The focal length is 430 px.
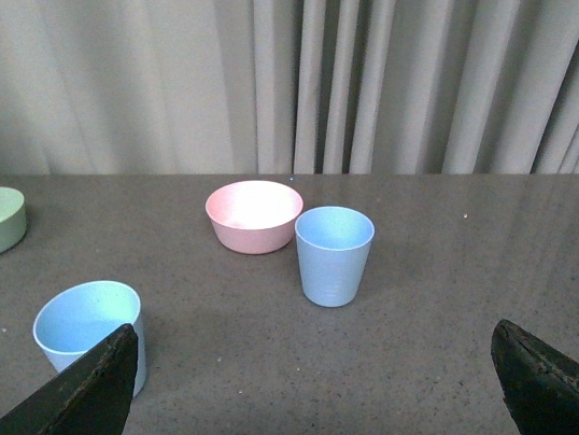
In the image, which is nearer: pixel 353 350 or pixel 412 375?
pixel 412 375

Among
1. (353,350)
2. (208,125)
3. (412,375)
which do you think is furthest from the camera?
(208,125)

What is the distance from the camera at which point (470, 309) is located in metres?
0.438

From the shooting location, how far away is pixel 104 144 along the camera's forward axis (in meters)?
0.701

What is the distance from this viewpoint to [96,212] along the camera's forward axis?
24.12 inches

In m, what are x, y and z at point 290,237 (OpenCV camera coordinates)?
(0.000, 0.025, 0.529)

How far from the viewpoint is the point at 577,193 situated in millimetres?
676

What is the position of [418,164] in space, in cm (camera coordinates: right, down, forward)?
(21.2, -8.8, 71.9)

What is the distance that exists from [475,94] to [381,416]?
1.659ft

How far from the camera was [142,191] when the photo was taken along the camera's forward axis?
674 millimetres

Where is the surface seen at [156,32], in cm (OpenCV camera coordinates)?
(-18.6, -25.8, 60.4)

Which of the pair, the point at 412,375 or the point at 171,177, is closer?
the point at 412,375

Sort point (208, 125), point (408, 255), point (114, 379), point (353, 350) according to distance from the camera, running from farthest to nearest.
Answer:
point (208, 125) > point (408, 255) > point (353, 350) > point (114, 379)

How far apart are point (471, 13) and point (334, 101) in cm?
22.0

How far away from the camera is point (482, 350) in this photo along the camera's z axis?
1.280ft

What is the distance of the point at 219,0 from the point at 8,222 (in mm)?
393

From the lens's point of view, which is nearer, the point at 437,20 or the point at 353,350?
the point at 353,350

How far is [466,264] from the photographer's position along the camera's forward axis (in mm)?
509

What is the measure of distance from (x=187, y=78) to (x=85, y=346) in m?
0.425

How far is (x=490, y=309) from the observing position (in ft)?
1.440

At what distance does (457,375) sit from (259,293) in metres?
0.207

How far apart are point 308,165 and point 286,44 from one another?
0.621ft

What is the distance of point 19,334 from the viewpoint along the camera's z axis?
40.0cm
